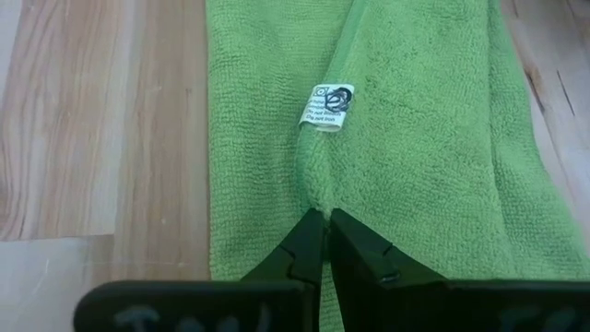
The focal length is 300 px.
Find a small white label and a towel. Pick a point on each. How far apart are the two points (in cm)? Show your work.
Small white label: pixel (330, 98), depth: about 12.7 cm
Towel: pixel (427, 166), depth: about 13.2 cm
Offset in the image plane: about 5.2 cm
Depth offset = 13.2 - 12.7 = 0.5 cm
Distance = sqrt(offset in the image plane^2 + depth offset^2) = sqrt(5.2^2 + 0.5^2) = 5.2 cm
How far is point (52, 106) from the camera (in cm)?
11.6
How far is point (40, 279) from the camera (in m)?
0.099
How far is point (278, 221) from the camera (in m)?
0.117
